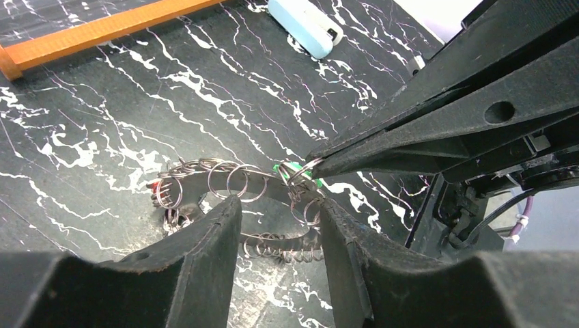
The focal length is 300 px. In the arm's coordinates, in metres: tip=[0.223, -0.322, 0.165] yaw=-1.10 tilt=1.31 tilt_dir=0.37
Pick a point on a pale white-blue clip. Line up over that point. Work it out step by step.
Pale white-blue clip: pixel (304, 20)
Spot straight below the gripper: (225, 245)
Error right in the picture ≈ 0.073 m
Error up in the picture ≈ 0.285 m
Picture right, in the arm's axes = (cos(yaw), sin(yaw)) = (cos(-1.10), sin(-1.10)) = (0.454, -0.891)
Picture up, in the arm's axes = (-sin(yaw), cos(yaw)) = (0.891, 0.454)
Move = error right * picture right + error up * picture up = 0.073 * (0.454, -0.891) + 0.285 * (0.891, 0.454) = (0.287, 0.064) m
New position = tip + move = (0.223, -0.322) + (0.287, 0.064) = (0.510, -0.258) m
Distance to move = sqrt(0.287^2 + 0.064^2) = 0.294 m
Lined up to begin with (within 0.02 m)? 0.294 >= 0.02, so no
